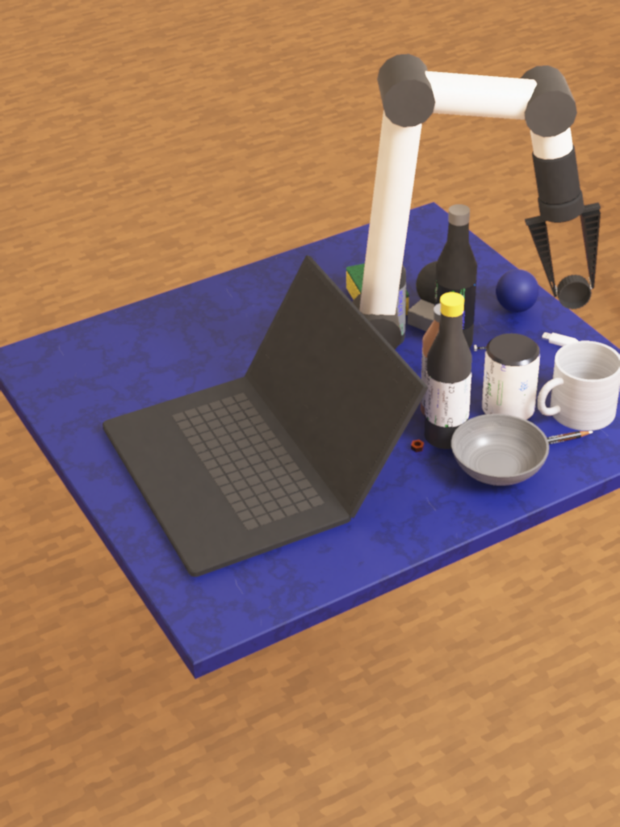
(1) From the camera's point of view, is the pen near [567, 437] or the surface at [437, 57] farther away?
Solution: The surface at [437, 57].
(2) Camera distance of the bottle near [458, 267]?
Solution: 2.09m.
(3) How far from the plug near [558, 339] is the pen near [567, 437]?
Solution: 0.23m.
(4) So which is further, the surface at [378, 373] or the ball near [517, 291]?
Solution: The ball near [517, 291].
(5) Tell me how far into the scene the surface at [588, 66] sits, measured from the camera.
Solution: 4.88m.
